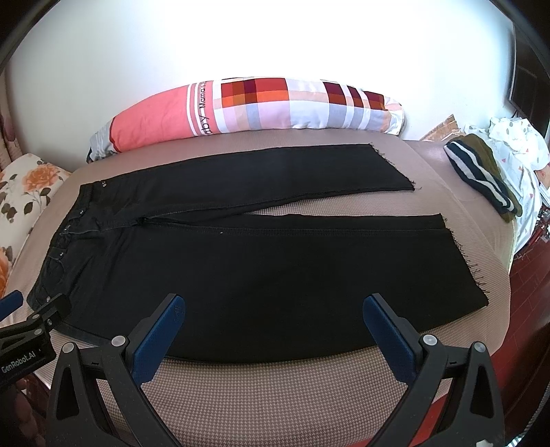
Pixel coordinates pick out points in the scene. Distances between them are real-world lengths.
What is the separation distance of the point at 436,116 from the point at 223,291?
3.095 ft

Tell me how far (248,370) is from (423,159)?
668 millimetres

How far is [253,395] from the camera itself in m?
0.153

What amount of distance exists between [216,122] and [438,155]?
0.722 m

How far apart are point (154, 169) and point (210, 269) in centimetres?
31.7

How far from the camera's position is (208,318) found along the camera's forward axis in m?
0.207

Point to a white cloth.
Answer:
(522, 155)

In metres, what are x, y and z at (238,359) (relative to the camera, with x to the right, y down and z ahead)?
(-0.034, 0.122, 0.177)

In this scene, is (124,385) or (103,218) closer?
(124,385)

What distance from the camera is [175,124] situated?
19.18 inches

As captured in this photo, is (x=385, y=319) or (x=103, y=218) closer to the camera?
(x=385, y=319)

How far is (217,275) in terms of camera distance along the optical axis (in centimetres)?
24.3

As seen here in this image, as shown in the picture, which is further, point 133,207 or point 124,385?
point 133,207

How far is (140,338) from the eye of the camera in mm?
66

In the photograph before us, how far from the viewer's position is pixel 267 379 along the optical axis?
165mm

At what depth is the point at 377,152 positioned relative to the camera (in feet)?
1.516

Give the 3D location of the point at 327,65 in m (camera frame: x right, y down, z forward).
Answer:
(0.157, -0.495, 0.464)

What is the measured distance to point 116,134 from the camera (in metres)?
0.477
